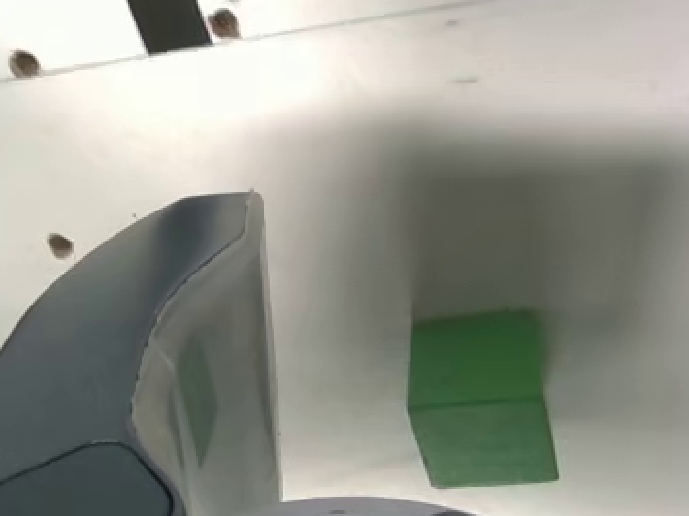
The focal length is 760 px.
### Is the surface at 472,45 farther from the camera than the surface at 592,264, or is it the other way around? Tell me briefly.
The surface at 592,264, it's more distant.

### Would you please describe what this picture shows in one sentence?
A green block sits on a white surface with a few small holes in it, beside a dark grey gripper finger with a pale, shiny inner face.

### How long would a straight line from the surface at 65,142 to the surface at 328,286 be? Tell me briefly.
Roughly 9.8 cm.

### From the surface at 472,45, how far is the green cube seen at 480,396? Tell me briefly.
roughly 10.0 cm

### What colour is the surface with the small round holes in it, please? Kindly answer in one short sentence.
The surface is white.

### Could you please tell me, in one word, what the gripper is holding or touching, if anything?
Nothing

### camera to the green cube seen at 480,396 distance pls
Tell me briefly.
I'd estimate 22.8 cm.

